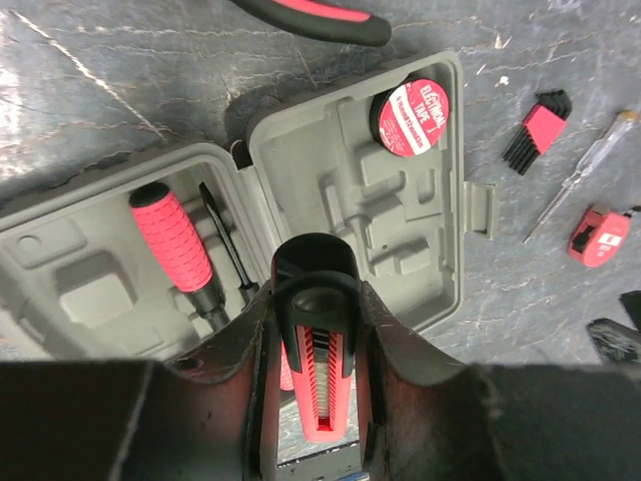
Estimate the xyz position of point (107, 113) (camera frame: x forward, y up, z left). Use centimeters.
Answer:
(16.9, 5.6, 9.5)

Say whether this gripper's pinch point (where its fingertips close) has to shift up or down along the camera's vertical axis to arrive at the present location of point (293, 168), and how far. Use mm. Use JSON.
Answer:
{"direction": "up", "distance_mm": 60}

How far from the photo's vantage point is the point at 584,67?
0.28 m

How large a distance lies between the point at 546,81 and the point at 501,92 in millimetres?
41

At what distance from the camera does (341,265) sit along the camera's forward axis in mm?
131

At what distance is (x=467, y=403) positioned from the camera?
42 millimetres

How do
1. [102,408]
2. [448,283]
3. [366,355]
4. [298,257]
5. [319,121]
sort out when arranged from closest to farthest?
[102,408] → [366,355] → [298,257] → [319,121] → [448,283]

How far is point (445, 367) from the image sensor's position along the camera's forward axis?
0.07 metres

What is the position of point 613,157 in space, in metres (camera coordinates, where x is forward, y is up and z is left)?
(0.352, 0.076, -0.260)

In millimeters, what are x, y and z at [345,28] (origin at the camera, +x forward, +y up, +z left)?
(177, 97, -8)

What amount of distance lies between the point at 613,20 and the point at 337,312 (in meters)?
0.30

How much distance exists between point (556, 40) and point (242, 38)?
0.687 ft

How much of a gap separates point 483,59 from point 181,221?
20.1 centimetres

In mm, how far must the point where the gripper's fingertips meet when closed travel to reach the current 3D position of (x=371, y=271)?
123

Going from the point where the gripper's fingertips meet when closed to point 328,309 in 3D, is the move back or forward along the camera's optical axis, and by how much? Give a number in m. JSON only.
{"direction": "back", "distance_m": 0.024}

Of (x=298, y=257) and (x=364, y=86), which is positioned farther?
(x=364, y=86)

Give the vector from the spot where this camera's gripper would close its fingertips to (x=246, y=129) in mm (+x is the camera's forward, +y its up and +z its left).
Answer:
(36, 72, 36)

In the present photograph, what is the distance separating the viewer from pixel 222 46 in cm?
17.5

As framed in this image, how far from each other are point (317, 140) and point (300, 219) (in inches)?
1.84

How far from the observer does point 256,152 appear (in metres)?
0.18

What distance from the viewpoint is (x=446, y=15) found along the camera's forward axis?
8.43 inches

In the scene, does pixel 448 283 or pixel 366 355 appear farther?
pixel 448 283

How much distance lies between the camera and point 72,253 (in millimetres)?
187

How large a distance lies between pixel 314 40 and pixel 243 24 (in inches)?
1.40

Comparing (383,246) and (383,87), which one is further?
(383,246)

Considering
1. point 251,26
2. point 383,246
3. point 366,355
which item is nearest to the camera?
point 366,355

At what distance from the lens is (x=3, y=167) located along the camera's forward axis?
0.533ft
